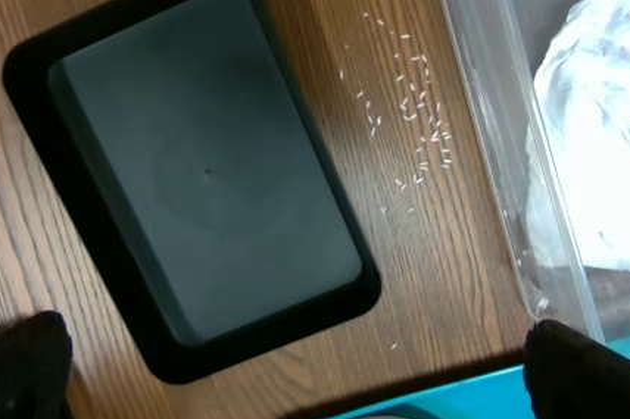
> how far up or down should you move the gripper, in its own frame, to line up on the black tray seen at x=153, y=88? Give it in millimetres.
The gripper should go 32 mm down.
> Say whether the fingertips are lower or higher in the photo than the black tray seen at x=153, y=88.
In the photo, the fingertips appear lower than the black tray seen at x=153, y=88.
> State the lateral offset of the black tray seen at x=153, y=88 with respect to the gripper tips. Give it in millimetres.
That's 112 mm left.
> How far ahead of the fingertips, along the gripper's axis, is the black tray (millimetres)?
Something like 283 mm.
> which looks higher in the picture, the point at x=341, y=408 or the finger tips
In the picture, the finger tips appear higher than the point at x=341, y=408.
